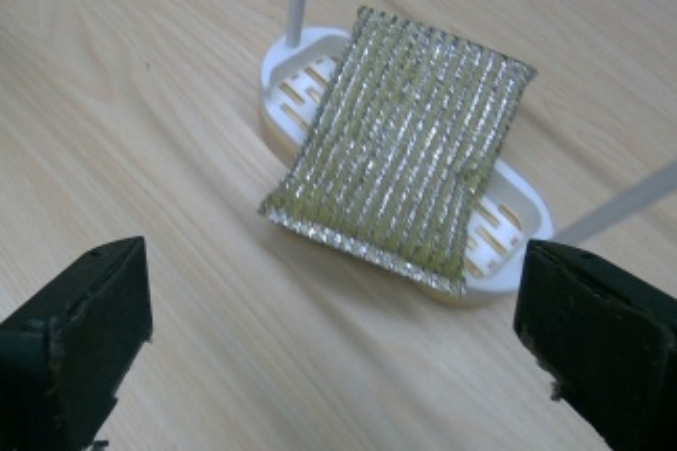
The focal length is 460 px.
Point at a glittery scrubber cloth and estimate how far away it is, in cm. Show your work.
Location: (379, 191)
Edges: (318, 110), (488, 180)
Apparent span = sqrt((488 - 318)^2 + (180 - 110)^2) = 184 px
Physical span: about 8.2 cm
Depth = focal length * physical span / apparent span = 460 * 8.2 / 184 = 20.5 cm
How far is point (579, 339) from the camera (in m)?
0.076
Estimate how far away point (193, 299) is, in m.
0.207
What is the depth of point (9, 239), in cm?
21.4
